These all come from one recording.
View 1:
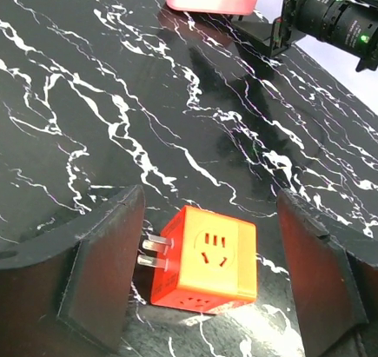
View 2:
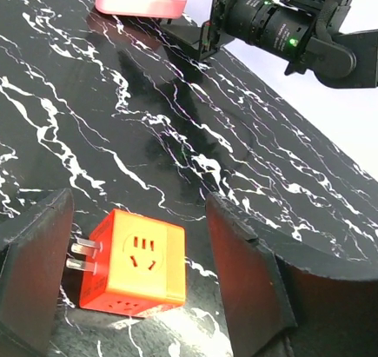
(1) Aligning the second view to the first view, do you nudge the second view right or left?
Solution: right
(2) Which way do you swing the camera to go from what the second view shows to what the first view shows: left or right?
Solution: left
